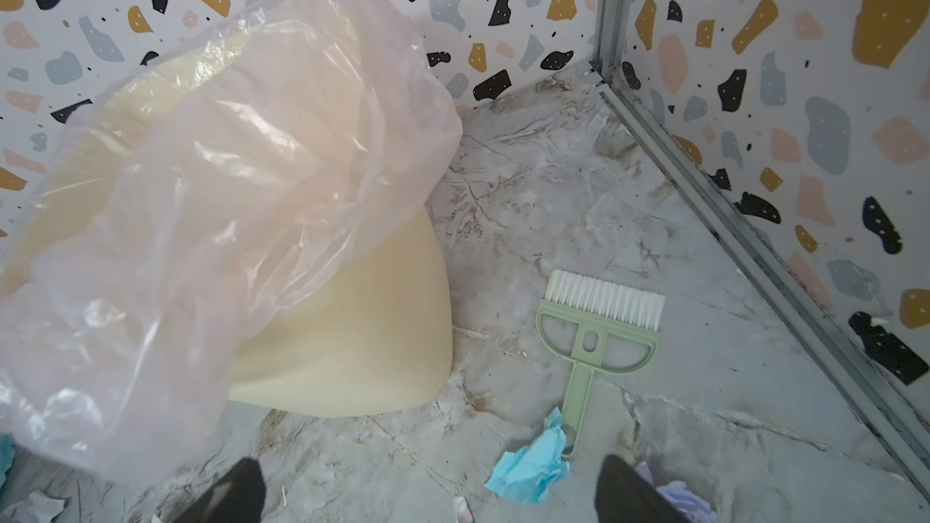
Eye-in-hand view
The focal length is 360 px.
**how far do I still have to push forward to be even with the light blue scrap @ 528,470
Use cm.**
Roughly 13.8 centimetres

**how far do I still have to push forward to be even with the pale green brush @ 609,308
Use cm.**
Roughly 23.6 centimetres

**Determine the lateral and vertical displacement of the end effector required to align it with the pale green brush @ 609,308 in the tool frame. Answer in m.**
Right 0.181 metres / down 0.102 metres

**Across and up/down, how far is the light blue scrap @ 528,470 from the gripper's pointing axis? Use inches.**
Right 3.4 inches / down 7.5 inches

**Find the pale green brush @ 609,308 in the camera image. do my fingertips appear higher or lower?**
Lower

